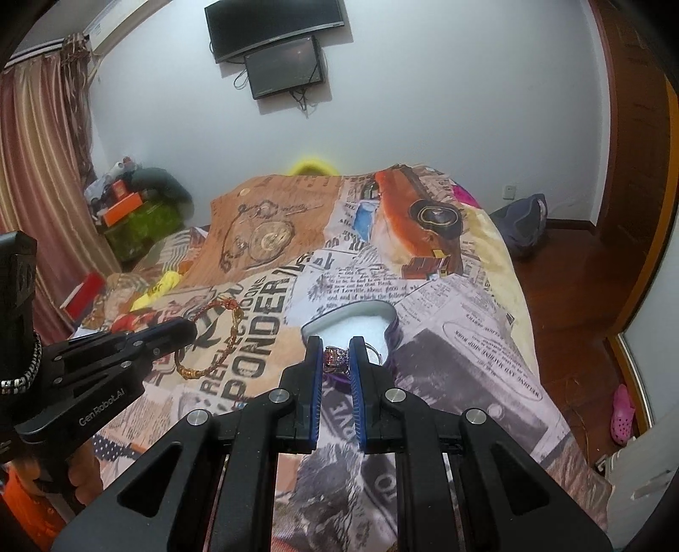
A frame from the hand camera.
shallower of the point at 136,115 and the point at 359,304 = point at 359,304
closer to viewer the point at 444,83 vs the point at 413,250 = point at 413,250
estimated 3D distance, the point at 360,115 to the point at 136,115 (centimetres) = 157.0
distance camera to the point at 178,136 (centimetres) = 131.1
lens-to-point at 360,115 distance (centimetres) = 117.9
